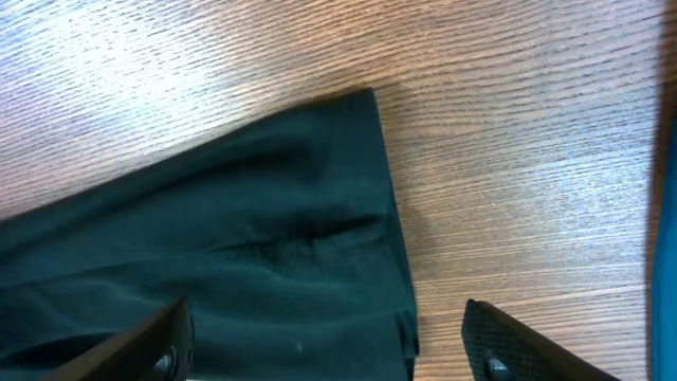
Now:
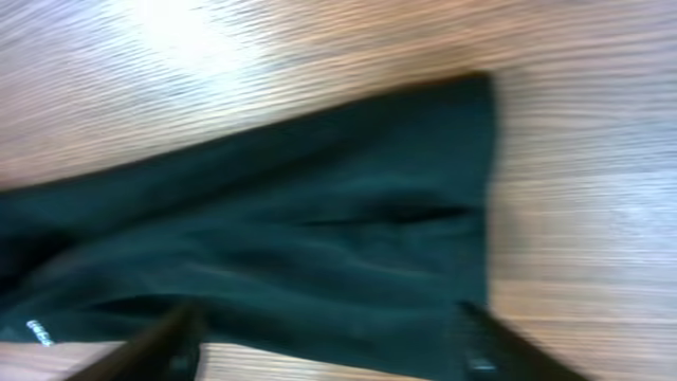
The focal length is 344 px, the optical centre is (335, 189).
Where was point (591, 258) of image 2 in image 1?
[494, 249]
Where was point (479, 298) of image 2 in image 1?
[406, 300]
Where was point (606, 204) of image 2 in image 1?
[495, 199]
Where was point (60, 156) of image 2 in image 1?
out of view
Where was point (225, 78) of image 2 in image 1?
[127, 115]
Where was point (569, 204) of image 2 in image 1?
[465, 202]
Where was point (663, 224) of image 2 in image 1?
[544, 211]
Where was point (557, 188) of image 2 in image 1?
[452, 189]
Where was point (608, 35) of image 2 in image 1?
[463, 52]
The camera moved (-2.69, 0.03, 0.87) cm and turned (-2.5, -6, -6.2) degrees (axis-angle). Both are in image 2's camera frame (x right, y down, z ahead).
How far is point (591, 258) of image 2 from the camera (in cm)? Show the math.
Match in image 1: (494, 249)
Lens distortion: small
Corrected for the turn = (494, 249) rotated by (2.5, 6, 6.2) degrees = (531, 256)
Parallax in x = 531 − 591 = -60 px
Pixels from centre = 531 − 335 = 196 px
Depth = (focal length × move right − pixels from centre × move ahead) / parallax = (344 × (-2.69) − 196 × 0.87) / (-60) = (-925.36 − 170.52) / (-60) = -1095.88 / (-60) = 18.3 cm
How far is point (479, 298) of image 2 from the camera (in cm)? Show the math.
Match in image 1: (406, 300)
Lens distortion: small
Corrected for the turn = (406, 300) rotated by (2.5, 6, 6.2) degrees = (431, 295)
Parallax in x = 431 − 479 = -48 px
Pixels from centre = 431 − 335 = 96 px
Depth = (focal length × move right − pixels from centre × move ahead) / parallax = (344 × (-2.69) − 96 × 0.87) / (-48) = (-925.36 − 83.52) / (-48) = -1008.88 / (-48) = 21.0 cm
